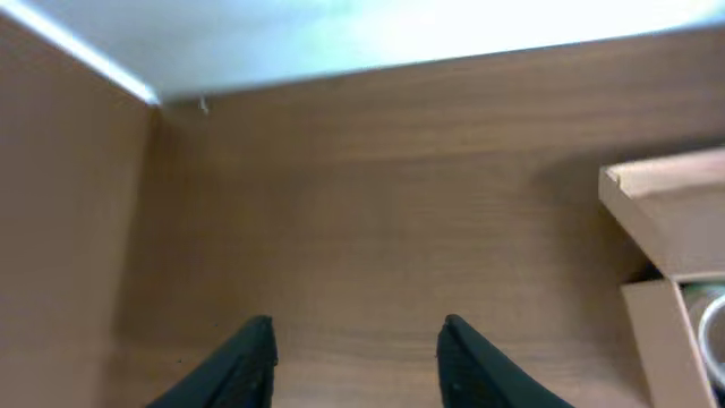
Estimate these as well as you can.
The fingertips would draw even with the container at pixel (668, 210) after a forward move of 25 centimetres.
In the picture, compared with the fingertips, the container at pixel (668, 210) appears higher.
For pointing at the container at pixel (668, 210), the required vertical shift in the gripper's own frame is down.
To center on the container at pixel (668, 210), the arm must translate right.
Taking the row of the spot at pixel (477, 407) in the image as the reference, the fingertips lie above it.
